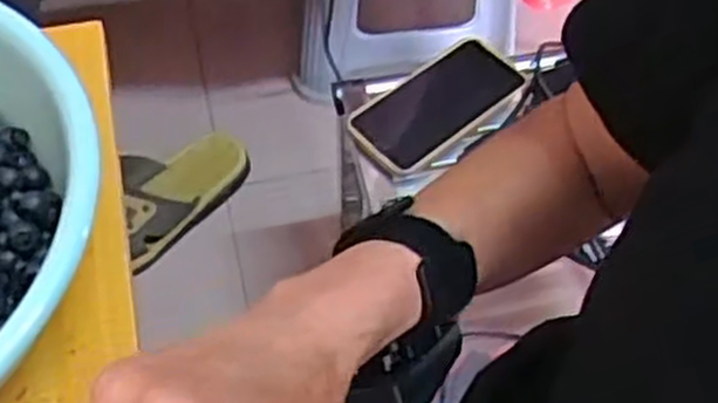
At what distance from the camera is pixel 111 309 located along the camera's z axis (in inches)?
40.75

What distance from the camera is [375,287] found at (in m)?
0.349

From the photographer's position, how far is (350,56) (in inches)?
45.67

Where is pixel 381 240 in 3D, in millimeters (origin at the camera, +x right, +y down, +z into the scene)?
(9, 16, 375)

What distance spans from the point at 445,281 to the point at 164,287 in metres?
0.736

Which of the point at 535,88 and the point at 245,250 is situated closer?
the point at 535,88

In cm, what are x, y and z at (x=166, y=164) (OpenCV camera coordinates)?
(-23.3, -4.5, 112.3)

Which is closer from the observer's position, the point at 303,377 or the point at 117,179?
the point at 303,377

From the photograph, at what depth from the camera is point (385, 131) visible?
0.799 m

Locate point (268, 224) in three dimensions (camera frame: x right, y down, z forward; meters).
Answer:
(-0.109, 0.028, 1.114)

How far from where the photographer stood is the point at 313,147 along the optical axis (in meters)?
1.162

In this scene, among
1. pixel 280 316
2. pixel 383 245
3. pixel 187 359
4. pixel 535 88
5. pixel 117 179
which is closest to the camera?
pixel 187 359

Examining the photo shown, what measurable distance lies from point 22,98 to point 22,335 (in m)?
0.169

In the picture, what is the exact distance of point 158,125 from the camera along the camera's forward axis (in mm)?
1135

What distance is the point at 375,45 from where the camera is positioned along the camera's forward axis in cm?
114.6

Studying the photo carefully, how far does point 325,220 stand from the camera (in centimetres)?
112.8

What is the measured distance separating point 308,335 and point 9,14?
28.4cm

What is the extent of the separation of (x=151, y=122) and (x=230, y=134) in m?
0.096

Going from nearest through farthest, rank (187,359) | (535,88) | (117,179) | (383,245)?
(187,359), (383,245), (535,88), (117,179)

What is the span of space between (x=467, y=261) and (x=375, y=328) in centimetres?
6.2

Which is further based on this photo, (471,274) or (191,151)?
(191,151)

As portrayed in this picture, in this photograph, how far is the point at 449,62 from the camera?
843 millimetres

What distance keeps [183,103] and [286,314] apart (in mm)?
882
